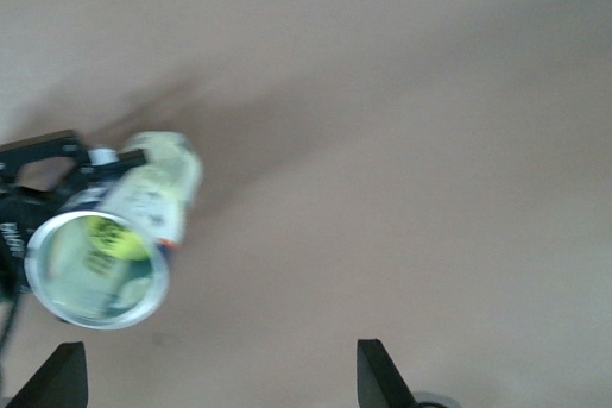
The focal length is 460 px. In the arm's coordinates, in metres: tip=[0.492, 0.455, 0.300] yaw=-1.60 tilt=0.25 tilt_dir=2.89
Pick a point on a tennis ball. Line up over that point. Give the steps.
Tennis ball: pixel (111, 239)
Spot straight below the gripper: (255, 133)
Error right in the picture: about -0.093 m
Error up in the picture: about -0.035 m
Picture right, in the arm's axes = (cos(yaw), sin(yaw)) = (cos(-1.60), sin(-1.60)) = (-0.029, -1.000)
Picture up, in the arm's axes = (-sin(yaw), cos(yaw)) = (1.000, -0.029)
Move = error right * picture right + error up * picture up = -0.093 * (-0.029, -1.000) + (-0.035) * (1.000, -0.029) = (-0.032, 0.094) m
Goal = tip + move = (0.492, 0.455) + (-0.032, 0.094) = (0.460, 0.549) m
Distance to move = sqrt((-0.032)^2 + 0.094^2) = 0.099 m
Lined up before the move (within 0.02 m)? 0.099 >= 0.02, so no
